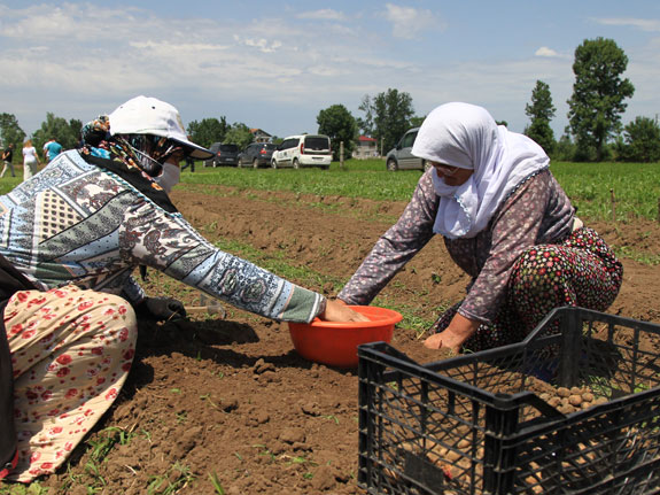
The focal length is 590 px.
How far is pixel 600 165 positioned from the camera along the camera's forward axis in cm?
2264

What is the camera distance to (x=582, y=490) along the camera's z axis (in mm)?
1450

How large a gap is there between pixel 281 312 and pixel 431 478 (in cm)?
97

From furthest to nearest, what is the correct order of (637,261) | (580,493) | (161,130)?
(637,261), (161,130), (580,493)

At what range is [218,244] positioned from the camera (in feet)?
20.5

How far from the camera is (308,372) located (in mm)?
2492

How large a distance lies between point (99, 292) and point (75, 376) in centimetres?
33

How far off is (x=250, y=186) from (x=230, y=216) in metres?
6.24

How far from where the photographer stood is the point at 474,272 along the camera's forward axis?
2873 mm

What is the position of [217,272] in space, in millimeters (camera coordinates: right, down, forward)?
(-417, 94, 2202)

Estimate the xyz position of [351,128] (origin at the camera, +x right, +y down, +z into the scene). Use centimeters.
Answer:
(292, -1601, 7968)

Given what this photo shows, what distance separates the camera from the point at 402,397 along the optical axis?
1.46m

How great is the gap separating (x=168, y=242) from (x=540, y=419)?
4.56 ft

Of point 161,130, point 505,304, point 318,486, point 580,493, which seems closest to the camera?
point 580,493

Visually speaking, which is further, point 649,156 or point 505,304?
point 649,156

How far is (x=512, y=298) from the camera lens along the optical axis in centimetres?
260

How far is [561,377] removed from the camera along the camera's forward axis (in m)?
2.42

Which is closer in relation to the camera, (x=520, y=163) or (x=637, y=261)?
(x=520, y=163)

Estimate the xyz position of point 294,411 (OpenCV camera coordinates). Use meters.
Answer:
(-0.13, 0.59, 2.13)

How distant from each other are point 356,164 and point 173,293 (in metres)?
26.7

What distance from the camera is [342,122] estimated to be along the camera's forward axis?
258 ft

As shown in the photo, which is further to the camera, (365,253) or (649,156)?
(649,156)

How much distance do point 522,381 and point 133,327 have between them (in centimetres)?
144
